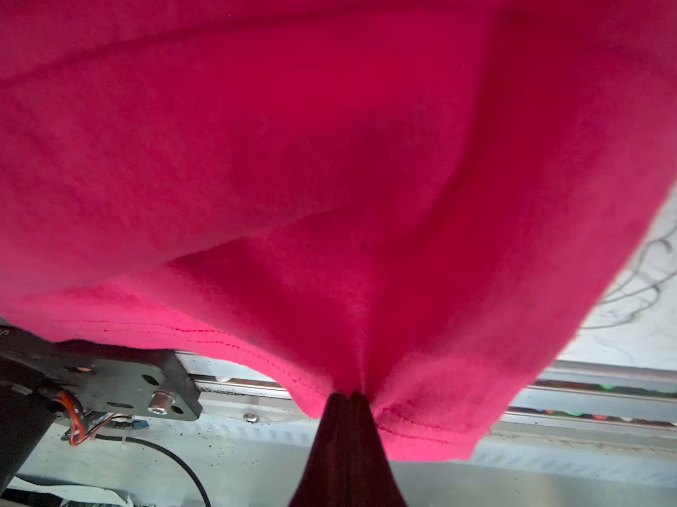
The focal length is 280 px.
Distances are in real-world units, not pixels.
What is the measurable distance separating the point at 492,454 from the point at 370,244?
0.618 ft

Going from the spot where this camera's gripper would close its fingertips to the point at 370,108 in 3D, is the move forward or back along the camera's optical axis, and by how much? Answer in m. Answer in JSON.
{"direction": "back", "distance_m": 0.035}

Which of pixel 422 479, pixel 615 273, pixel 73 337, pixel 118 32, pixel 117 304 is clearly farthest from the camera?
pixel 422 479

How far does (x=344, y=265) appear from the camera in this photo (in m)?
0.090

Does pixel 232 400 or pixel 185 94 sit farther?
pixel 232 400

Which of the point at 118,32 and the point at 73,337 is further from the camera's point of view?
the point at 73,337

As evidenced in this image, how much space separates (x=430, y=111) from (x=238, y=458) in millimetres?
292

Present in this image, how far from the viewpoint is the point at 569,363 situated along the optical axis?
118 millimetres

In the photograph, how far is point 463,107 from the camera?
6.0 centimetres

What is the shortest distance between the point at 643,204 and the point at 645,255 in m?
0.022

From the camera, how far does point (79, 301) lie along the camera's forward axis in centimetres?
10.6

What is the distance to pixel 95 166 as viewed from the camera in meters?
0.064

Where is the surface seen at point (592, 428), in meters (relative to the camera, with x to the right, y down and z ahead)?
(0.141, 0.091, 0.154)

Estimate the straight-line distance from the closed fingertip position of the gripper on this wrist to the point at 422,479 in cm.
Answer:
20.4

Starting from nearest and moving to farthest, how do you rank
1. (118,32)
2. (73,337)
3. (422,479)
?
(118,32) < (73,337) < (422,479)

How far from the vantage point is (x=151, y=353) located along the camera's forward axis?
136 mm

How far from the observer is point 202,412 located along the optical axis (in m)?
0.183

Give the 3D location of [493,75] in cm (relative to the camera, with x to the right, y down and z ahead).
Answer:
(3.1, -3.3, 5.5)

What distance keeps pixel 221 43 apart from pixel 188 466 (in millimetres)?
345

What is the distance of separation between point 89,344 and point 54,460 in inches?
2.94

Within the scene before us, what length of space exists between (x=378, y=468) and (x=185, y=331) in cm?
9.1

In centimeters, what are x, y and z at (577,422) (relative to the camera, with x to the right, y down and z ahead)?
(13.1, 8.7, 15.2)

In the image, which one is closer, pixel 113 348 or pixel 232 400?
pixel 113 348

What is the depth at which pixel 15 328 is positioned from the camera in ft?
0.453

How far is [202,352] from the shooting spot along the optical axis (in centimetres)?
12.9

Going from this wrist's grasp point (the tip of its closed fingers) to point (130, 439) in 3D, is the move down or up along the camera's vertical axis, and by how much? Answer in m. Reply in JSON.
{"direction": "down", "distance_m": 0.041}

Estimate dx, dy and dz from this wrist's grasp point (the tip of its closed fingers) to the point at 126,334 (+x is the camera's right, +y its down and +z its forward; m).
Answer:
(-0.093, -0.017, 0.029)
